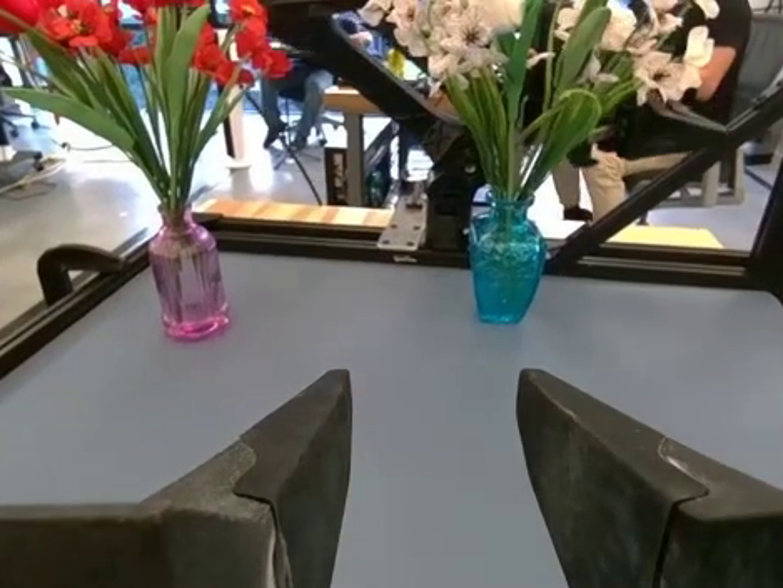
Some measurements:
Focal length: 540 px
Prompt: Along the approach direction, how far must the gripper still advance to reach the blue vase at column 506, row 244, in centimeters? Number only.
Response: 38.9

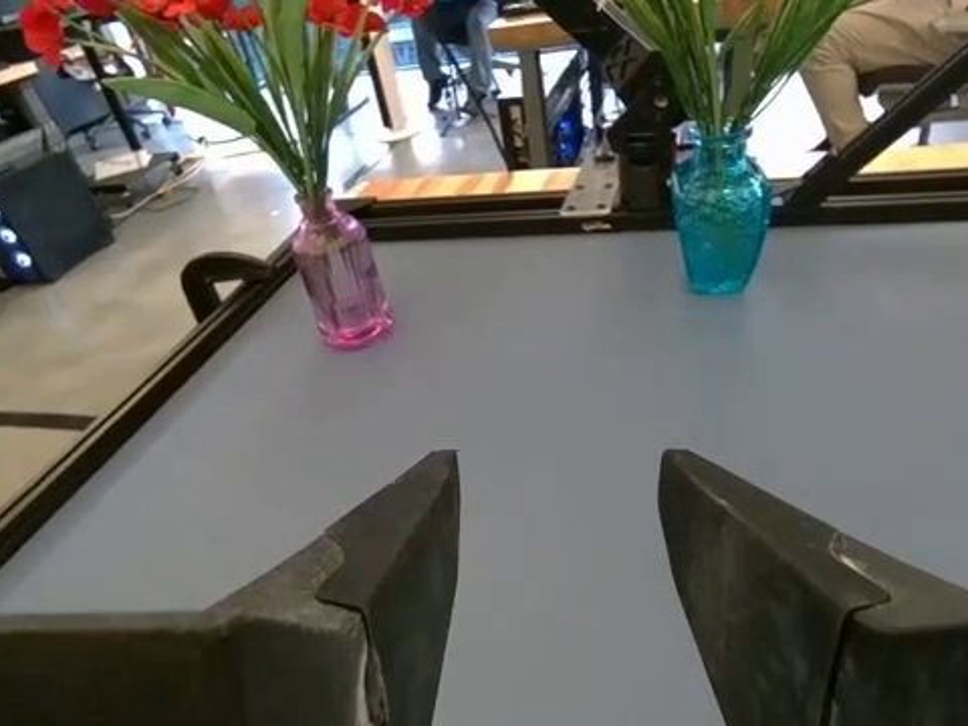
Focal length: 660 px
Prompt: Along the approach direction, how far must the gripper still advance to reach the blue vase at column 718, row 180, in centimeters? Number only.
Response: 39.5

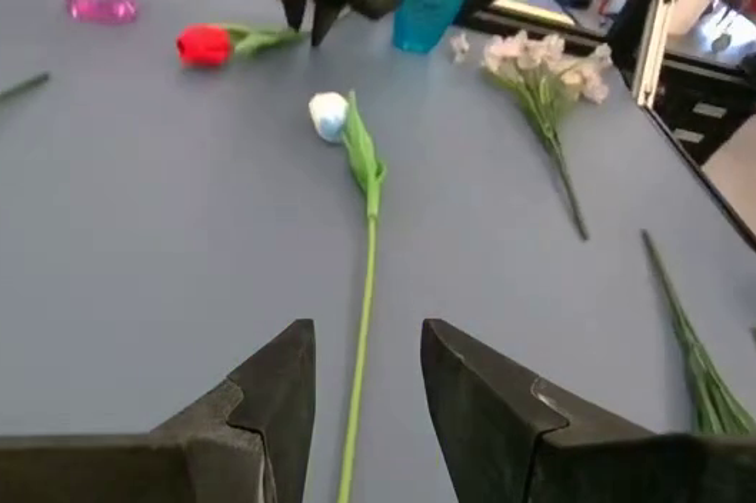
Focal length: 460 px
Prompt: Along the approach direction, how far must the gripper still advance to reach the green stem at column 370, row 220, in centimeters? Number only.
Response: 20.0

